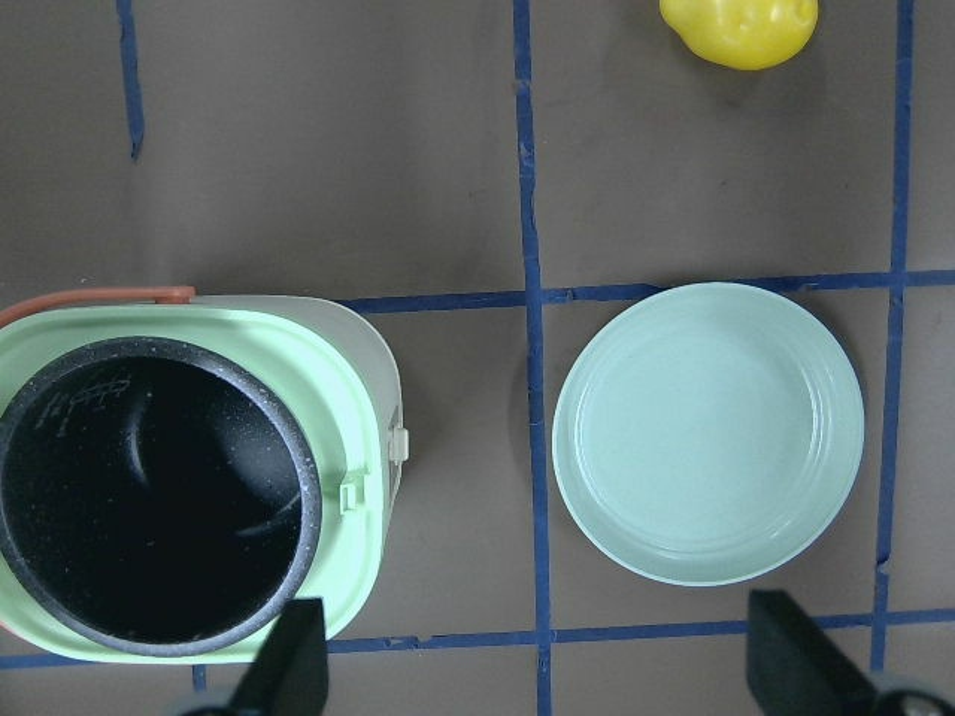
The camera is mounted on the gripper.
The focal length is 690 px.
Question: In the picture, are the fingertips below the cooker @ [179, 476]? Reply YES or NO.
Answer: YES.

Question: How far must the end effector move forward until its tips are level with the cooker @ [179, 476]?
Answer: 23.6 centimeters ahead.

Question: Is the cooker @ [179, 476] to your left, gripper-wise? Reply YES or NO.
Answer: YES.

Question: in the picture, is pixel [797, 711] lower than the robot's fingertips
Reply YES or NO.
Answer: YES.

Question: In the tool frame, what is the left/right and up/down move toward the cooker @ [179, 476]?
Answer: The gripper should go 18.6 centimeters left and 3.2 centimeters down.

